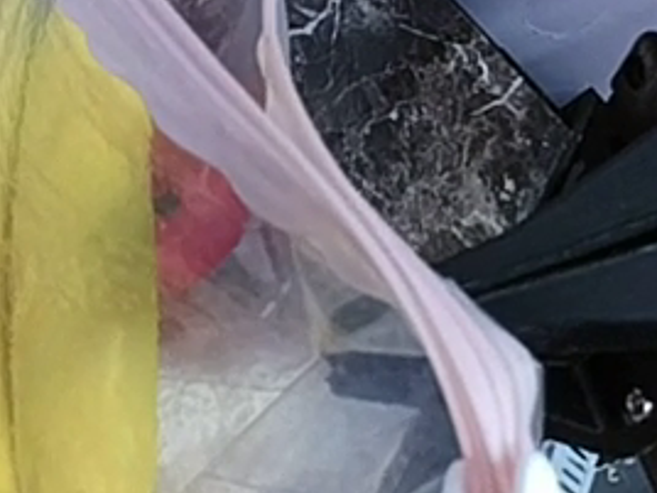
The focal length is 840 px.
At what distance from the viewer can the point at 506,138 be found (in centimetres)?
64.6

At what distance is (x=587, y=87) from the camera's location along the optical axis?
29.41 inches

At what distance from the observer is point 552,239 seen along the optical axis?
0.14 metres

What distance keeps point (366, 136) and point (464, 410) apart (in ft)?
1.57

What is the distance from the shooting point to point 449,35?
660 mm

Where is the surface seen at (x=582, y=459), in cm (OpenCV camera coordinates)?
(16.7, 14.7, 54.0)

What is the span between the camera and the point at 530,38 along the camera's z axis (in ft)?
2.44

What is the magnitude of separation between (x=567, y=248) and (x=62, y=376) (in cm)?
8.6

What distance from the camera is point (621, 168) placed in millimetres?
142

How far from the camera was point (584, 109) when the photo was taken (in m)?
0.73

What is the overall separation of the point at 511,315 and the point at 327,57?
1.511 feet

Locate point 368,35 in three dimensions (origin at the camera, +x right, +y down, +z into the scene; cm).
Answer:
(2.8, -15.4, 60.5)

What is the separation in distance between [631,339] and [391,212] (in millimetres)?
413

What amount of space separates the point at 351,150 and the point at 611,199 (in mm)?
411

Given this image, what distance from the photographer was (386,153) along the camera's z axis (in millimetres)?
564

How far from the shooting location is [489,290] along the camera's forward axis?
135 millimetres

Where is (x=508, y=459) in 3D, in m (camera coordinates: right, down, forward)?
(0.018, 0.022, 0.084)
